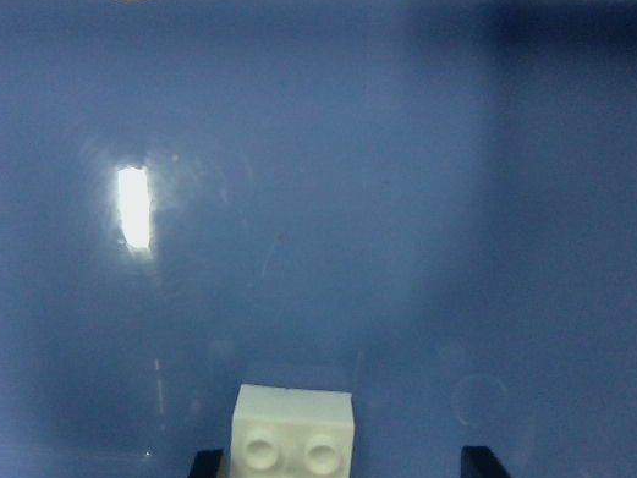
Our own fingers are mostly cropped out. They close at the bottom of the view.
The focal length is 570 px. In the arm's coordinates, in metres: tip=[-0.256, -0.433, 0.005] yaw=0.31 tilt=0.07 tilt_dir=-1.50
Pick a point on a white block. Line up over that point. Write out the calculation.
White block: pixel (291, 434)
Going straight down, the gripper lands at: (340, 475)
Offset right in the picture ≈ -0.013 m
Offset up in the picture ≈ 0.018 m
Picture right, in the arm's axes = (cos(yaw), sin(yaw)) = (cos(0.31), sin(0.31)) = (0.952, 0.305)
Picture up, in the arm's axes = (-sin(yaw), cos(yaw)) = (-0.305, 0.952)
Move = offset right × picture right + offset up × picture up = -0.013 × (0.952, 0.305) + 0.018 × (-0.305, 0.952) = (-0.018, 0.013) m
New position = tip + move = (-0.256, -0.433) + (-0.018, 0.013) = (-0.274, -0.420) m
Distance to move = √((-0.018)² + 0.013²) = 0.022 m
Lined up before the move (within 0.02 m)? 0.022 ≥ 0.02, so no
